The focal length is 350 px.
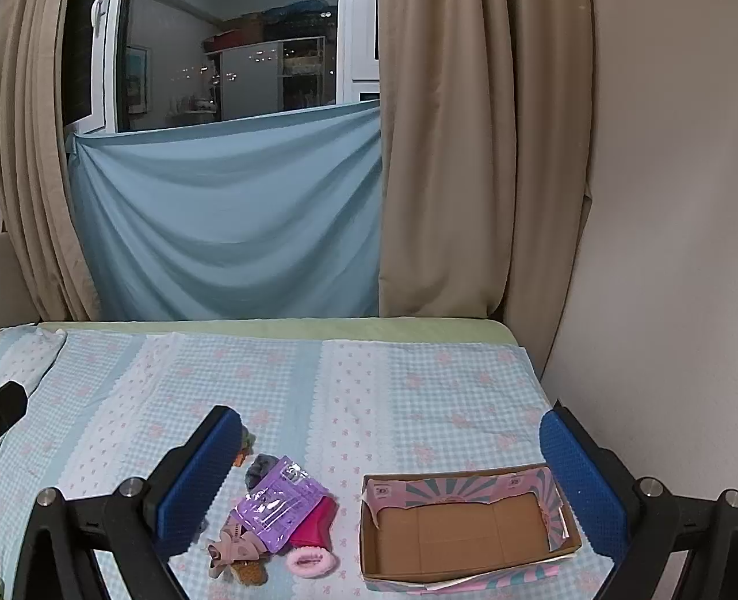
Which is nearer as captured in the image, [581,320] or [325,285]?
[581,320]

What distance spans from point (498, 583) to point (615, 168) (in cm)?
87.0

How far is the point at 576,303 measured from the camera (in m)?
0.862

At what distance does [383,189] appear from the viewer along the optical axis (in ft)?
3.001

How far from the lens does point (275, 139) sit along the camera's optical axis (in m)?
0.977

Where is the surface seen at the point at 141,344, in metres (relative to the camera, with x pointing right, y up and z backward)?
(-0.695, -0.132, -0.912)

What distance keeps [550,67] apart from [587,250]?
488mm

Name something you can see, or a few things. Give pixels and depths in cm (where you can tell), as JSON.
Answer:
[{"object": "open cardboard box", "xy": [462, 533], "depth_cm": 47.1}, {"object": "wall", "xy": [703, 262]}, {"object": "packet", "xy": [278, 503], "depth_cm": 49.3}]

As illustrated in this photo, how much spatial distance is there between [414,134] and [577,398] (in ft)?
2.713

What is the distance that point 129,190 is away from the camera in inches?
39.58

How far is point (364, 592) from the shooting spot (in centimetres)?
39.5

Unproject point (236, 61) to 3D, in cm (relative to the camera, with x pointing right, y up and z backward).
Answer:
(-42.7, 74.8, -86.7)

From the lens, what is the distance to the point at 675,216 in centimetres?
46.2

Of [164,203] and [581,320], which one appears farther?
[164,203]

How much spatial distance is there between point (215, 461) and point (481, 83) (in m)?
0.840

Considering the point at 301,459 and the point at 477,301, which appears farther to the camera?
the point at 477,301

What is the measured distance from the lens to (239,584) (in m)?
0.391

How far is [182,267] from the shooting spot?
1.165m
